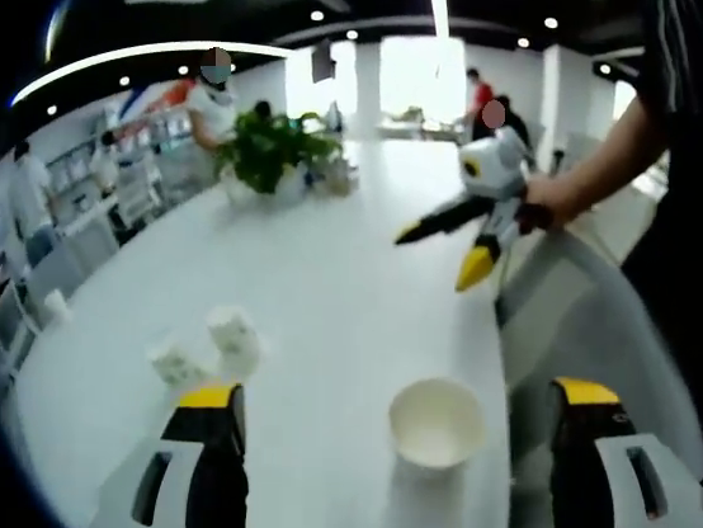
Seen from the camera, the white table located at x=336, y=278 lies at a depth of 18.8 inches.
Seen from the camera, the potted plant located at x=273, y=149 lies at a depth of 25.7 inches.
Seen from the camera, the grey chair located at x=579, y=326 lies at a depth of 8.8 inches.
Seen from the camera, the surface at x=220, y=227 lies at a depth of 29.0 inches.
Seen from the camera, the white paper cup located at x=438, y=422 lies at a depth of 6.3 inches.
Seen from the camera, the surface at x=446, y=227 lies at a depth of 13.8 inches.
